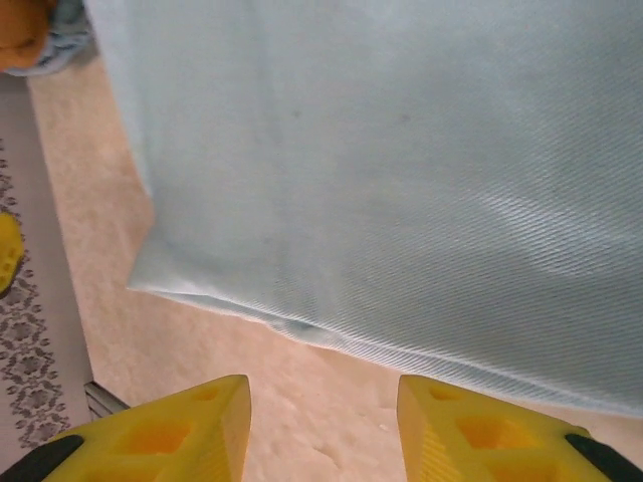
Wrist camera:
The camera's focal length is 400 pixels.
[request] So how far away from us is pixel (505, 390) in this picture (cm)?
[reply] 13.7 cm
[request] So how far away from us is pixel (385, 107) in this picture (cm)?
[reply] 15.6 cm
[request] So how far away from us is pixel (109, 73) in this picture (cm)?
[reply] 28.5 cm
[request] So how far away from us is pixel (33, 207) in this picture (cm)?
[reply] 64.3 cm
